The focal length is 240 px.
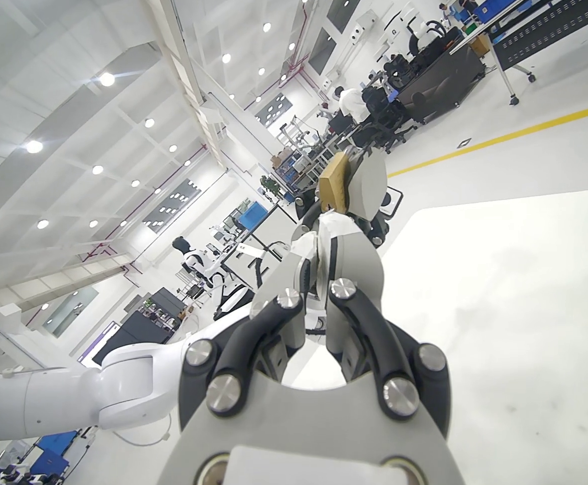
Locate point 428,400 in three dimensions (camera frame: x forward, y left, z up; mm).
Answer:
(62, -36, -42)

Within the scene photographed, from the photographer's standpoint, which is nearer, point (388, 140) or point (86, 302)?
point (388, 140)

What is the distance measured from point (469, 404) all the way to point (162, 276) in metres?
6.687

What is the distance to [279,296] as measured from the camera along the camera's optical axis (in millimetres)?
86

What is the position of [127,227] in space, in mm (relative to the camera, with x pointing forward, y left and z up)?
(5976, 4158, 382)

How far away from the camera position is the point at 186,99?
179.51 inches

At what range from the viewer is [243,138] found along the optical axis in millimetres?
4996

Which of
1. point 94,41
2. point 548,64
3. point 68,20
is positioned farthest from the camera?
point 94,41

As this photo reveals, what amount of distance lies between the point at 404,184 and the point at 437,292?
8.399 ft

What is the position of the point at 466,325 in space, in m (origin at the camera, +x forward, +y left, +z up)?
(0.346, -0.258, -0.123)

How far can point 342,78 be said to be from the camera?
575.8 centimetres

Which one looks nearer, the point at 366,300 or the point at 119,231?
the point at 366,300

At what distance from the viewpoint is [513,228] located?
1.264 ft

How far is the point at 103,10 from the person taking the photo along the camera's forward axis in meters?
2.323

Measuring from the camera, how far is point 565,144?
4.020 ft

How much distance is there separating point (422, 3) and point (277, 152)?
3.667 metres

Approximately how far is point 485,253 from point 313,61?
7.452 m

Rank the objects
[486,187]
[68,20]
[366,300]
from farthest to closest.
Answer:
[68,20] → [486,187] → [366,300]

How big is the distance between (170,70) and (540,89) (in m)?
4.884

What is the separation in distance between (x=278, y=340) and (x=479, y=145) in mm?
2666

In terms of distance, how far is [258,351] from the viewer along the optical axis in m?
0.074

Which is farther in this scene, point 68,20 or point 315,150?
point 315,150

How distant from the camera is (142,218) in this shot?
605.4 centimetres
